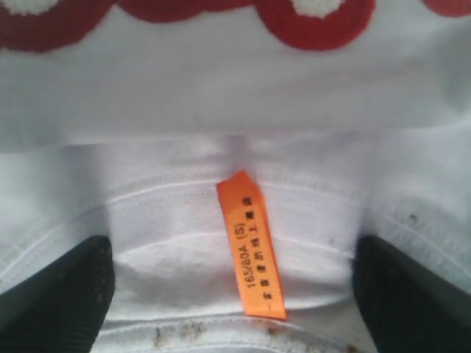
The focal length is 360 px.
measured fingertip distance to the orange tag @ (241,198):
0.024 m
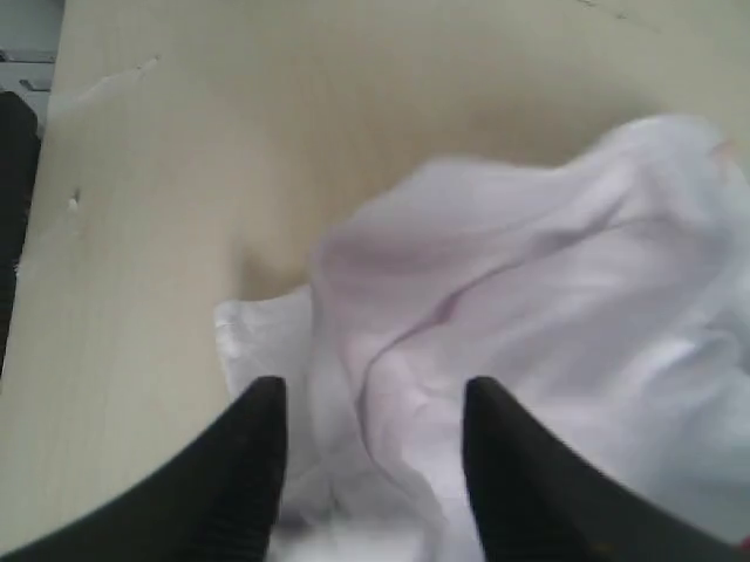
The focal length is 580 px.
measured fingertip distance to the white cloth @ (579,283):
0.141 m
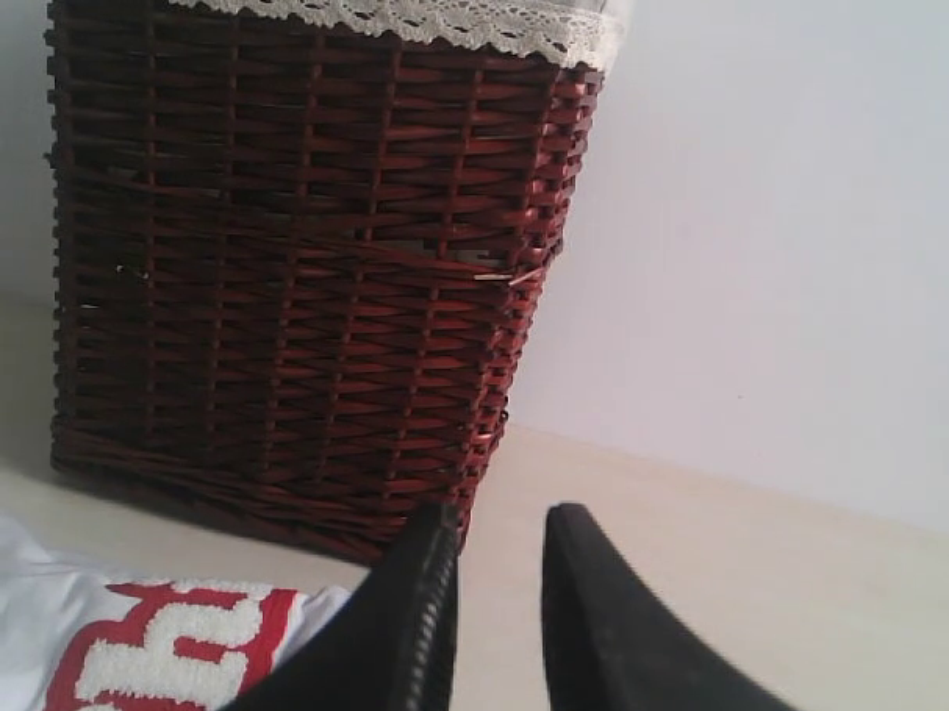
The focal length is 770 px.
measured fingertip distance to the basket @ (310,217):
0.324 m
